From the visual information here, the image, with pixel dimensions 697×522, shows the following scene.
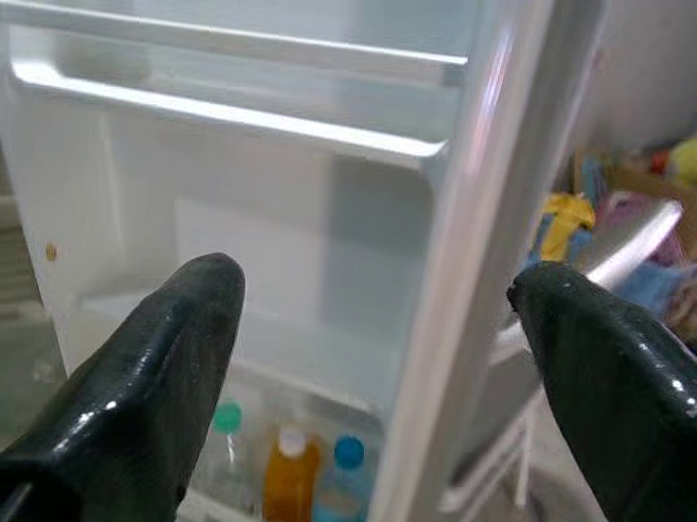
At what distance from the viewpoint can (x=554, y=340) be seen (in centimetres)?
8.4

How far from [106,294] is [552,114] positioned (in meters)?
0.424

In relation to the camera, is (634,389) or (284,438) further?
(284,438)

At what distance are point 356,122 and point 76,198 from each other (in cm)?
28.0

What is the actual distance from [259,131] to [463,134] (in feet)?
0.431

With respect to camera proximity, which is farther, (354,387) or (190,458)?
(354,387)

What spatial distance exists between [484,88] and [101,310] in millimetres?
392

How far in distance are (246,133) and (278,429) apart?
1.156 ft

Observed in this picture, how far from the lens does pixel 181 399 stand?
0.068m

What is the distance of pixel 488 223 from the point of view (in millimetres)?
254

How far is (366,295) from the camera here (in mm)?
366

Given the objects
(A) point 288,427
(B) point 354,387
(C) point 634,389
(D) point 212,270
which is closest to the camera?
(C) point 634,389

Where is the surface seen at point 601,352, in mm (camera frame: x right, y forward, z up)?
(41, 71, -16)

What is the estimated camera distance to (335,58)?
238mm

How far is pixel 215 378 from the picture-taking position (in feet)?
0.271

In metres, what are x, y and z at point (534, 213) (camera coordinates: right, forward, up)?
(0.117, 0.279, 0.026)

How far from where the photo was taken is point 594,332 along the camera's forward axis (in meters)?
0.073

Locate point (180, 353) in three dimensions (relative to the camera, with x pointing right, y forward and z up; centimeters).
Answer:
(-2.6, 6.7, -1.5)

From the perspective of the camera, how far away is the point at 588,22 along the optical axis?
0.226 meters

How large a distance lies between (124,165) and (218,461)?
36.4 cm

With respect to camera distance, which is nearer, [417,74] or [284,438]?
[417,74]

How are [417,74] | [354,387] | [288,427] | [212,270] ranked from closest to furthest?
[212,270], [417,74], [354,387], [288,427]

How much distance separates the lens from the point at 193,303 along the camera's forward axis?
0.073 meters
